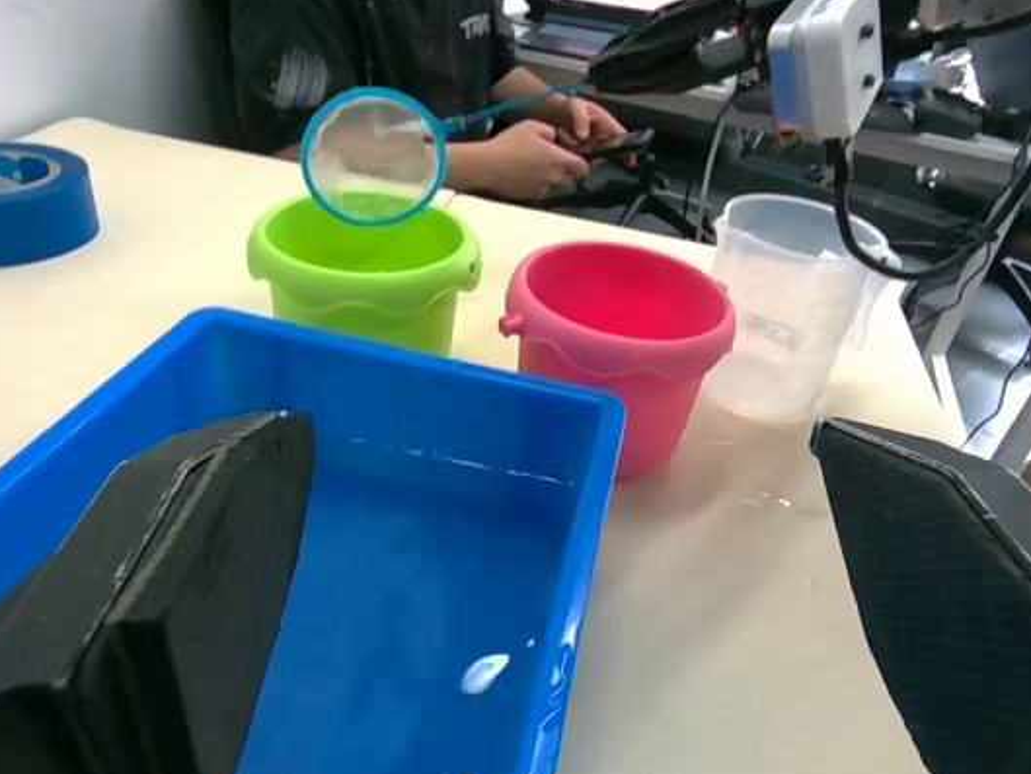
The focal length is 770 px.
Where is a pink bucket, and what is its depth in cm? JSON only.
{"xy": [581, 295], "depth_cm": 42.0}
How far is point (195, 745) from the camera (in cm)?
6.2
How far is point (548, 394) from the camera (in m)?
0.32
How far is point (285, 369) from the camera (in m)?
0.34
